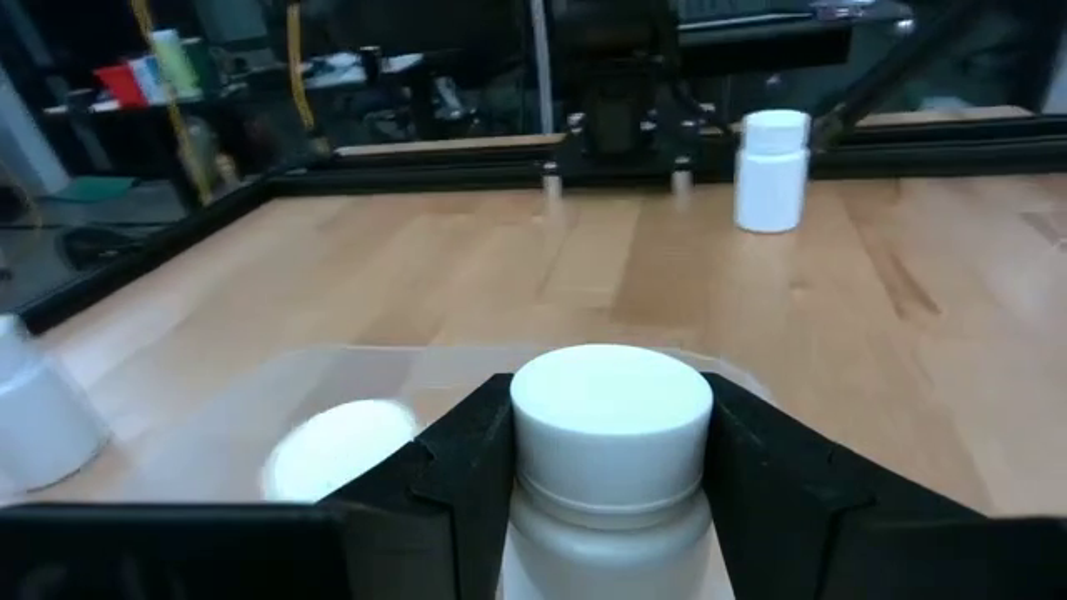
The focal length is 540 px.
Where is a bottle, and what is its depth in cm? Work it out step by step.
Position in the image: (772, 155)
Edge pixels: (766, 233), (777, 110)
Span in the image = sqrt((777 - 766)**2 + (233 - 110)**2) = 123 px
Physical span ~ 7.7 cm
Depth = focal length * physical span / span in the image = 540 * 7.7 / 123 = 33.8 cm
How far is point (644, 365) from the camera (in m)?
0.103
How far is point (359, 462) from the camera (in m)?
0.125
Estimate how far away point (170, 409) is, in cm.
27.6
